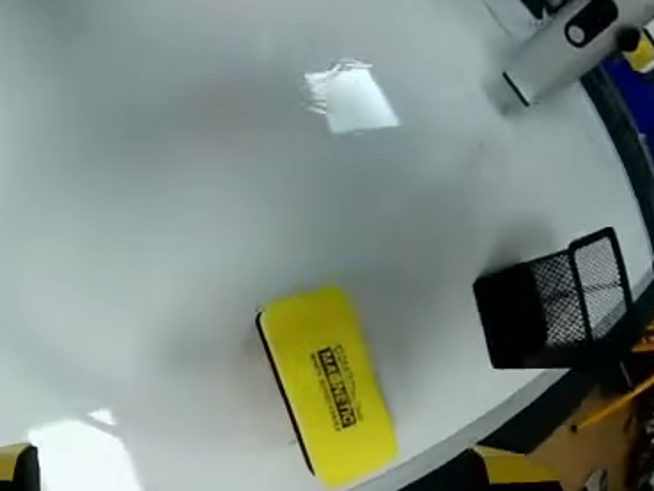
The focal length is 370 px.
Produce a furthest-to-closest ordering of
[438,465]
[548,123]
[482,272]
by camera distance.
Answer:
1. [548,123]
2. [482,272]
3. [438,465]

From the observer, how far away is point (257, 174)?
9.35 inches

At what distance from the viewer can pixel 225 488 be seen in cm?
17.8

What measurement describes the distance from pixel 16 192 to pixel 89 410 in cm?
15.2

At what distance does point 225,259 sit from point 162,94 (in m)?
0.132

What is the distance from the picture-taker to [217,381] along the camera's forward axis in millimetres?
194

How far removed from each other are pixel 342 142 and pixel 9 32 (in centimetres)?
32.5

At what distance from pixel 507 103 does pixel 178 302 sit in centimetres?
38.0

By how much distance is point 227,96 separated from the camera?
249mm

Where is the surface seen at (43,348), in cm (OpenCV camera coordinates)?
(-16.2, 5.7, 16.4)

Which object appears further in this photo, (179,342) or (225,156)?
(225,156)

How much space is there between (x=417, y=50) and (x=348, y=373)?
1.012 ft

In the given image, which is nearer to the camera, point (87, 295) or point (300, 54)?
point (87, 295)

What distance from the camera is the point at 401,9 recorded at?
351 mm

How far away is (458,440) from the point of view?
23.5 cm

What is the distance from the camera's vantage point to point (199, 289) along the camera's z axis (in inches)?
8.08

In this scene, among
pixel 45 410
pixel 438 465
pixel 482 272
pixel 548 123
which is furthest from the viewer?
pixel 548 123

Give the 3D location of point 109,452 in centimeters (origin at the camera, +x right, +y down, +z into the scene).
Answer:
(-12.0, 11.7, 16.1)

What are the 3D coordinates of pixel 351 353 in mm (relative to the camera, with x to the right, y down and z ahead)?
(15, 58, 199)

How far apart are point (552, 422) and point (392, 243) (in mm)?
229

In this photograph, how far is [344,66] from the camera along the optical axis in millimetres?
292

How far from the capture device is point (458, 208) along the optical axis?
285 mm

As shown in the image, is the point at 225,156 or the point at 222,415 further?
the point at 225,156
